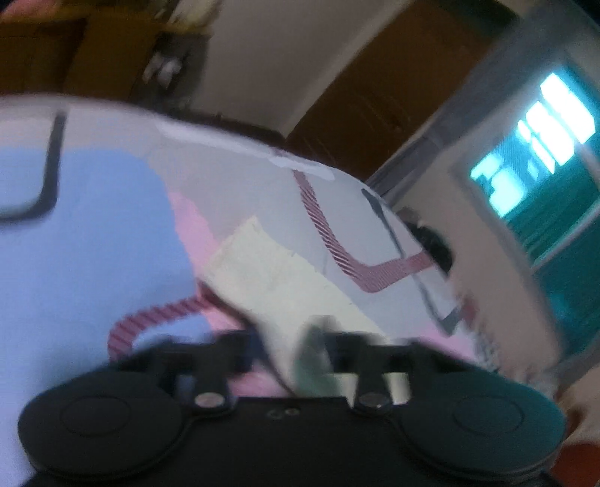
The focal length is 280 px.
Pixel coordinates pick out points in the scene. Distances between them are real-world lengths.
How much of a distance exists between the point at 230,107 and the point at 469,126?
1758 millimetres

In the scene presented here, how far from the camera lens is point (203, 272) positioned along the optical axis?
143 mm

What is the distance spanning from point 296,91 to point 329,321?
94.07 inches

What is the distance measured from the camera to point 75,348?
0.262ft

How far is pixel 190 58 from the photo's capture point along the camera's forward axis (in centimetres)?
138.1

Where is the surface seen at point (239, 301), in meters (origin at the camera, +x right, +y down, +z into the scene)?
(-0.030, 0.026, 0.149)

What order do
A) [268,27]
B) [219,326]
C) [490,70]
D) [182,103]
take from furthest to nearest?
[182,103] → [268,27] → [490,70] → [219,326]

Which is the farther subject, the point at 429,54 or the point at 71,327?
the point at 429,54

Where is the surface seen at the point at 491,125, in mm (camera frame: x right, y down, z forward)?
(1316, -860, 1373)

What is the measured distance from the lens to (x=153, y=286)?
0.119 metres

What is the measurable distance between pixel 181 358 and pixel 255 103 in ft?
7.669

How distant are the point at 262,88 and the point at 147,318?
2.256 metres

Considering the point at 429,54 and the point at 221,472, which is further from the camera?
the point at 429,54

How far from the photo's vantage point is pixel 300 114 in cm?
228.3

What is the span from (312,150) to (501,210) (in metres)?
1.553

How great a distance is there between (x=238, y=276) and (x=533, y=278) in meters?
2.013

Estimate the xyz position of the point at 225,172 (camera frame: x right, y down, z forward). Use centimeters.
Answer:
(-5.1, -6.1, 19.9)

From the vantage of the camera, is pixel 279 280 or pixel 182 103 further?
pixel 182 103

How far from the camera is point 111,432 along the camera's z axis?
41 mm

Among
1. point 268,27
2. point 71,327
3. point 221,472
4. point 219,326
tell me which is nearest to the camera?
point 221,472

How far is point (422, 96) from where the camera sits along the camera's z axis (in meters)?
1.595

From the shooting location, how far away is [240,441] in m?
0.048

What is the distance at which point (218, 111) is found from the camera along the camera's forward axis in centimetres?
192.3
